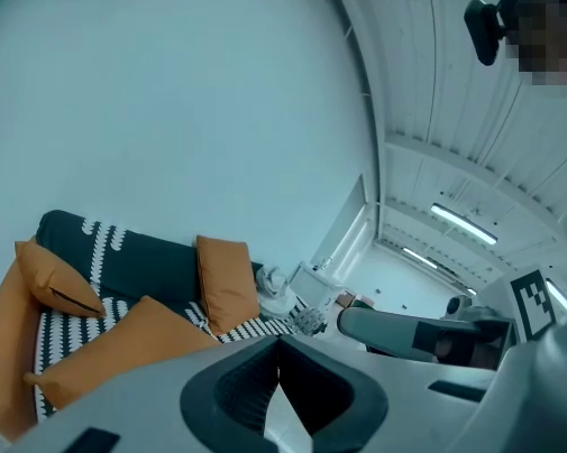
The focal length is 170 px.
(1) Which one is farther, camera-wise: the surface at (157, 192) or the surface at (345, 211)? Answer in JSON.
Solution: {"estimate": "surface at (345, 211)"}
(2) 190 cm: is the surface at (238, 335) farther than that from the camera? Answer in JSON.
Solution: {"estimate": false}
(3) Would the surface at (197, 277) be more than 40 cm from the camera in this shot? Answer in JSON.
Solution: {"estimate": true}
